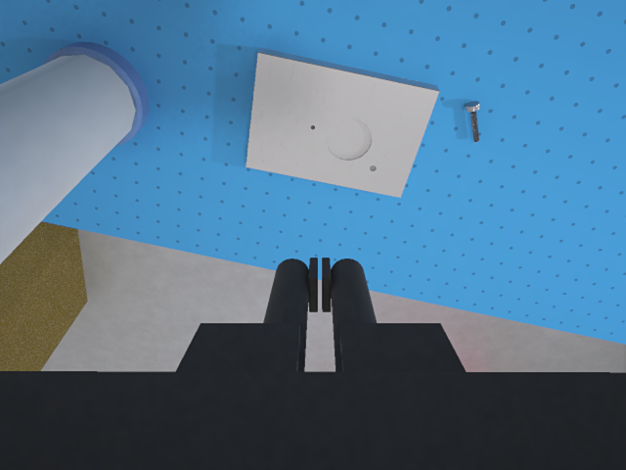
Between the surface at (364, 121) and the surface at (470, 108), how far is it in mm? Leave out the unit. 92
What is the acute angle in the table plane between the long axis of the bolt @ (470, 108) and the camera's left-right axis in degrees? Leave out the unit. 72
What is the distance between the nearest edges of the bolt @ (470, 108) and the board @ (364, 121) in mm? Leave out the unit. 28
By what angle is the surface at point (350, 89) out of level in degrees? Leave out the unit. 0
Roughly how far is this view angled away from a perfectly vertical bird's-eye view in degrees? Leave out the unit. 37
